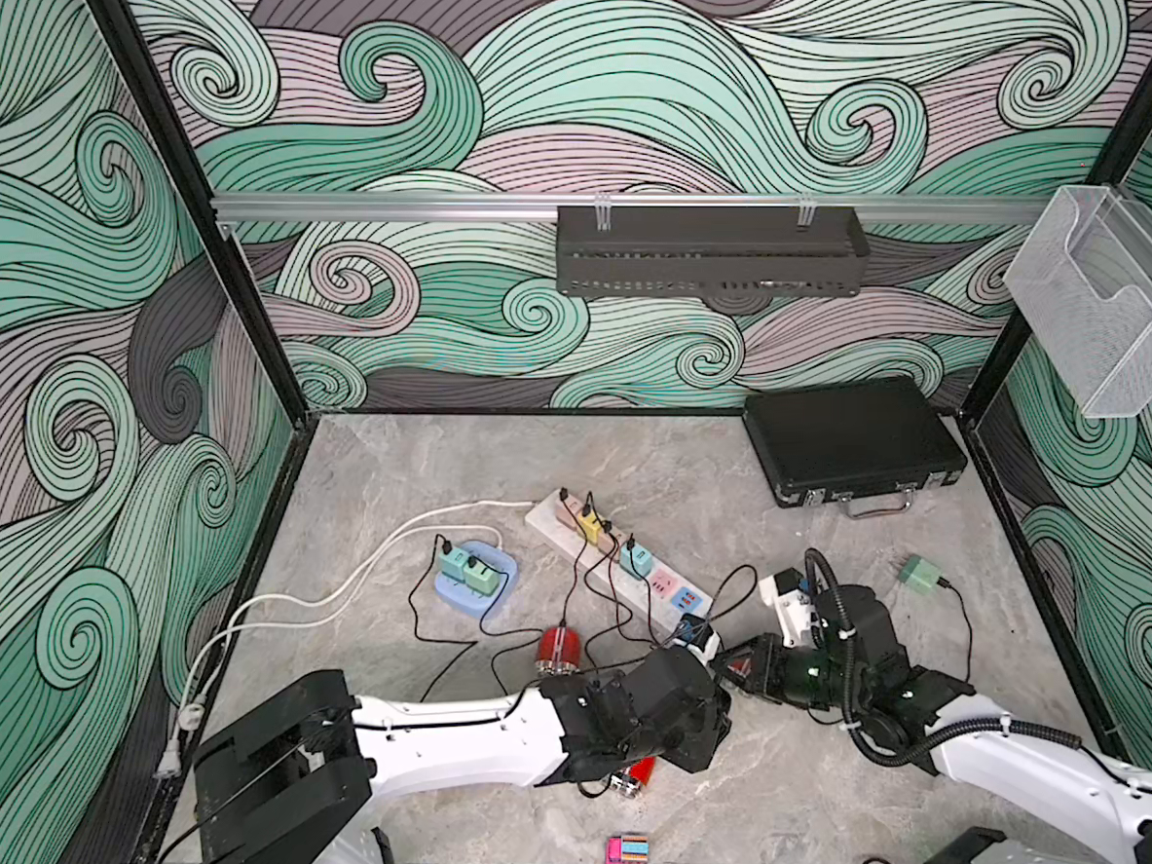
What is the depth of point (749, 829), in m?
0.809
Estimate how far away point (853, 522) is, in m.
1.083
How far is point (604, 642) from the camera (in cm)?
96.7
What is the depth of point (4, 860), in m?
0.666
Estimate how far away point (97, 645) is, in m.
0.794
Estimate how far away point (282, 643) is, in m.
0.966
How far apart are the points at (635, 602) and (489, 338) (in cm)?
50.6
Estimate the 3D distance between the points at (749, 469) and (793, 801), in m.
0.511
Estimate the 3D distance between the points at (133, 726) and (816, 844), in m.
0.813
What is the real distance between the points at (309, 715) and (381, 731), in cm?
4.7
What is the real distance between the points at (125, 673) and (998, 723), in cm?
92.1
